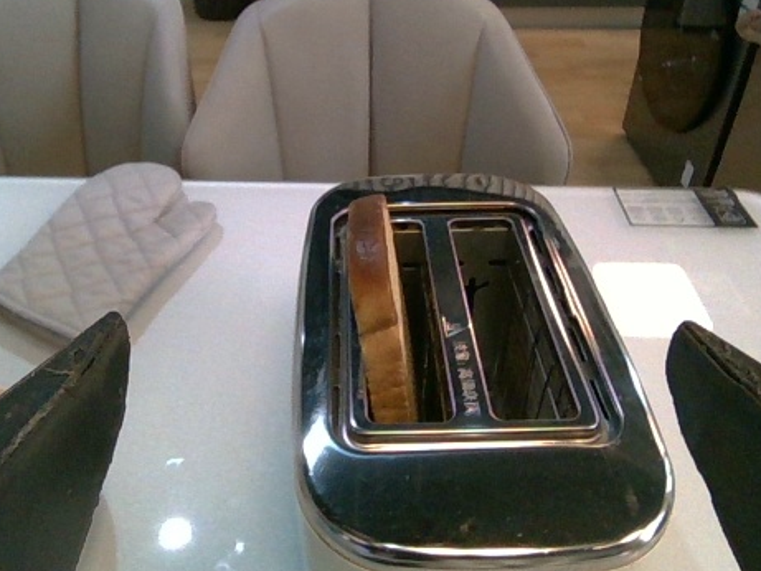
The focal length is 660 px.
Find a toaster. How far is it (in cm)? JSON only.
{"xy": [476, 449], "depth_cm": 25.5}
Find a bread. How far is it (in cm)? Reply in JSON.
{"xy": [382, 304], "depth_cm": 28.2}
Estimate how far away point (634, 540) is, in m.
0.227
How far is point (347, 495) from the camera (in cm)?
24.1
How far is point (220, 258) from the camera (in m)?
0.656
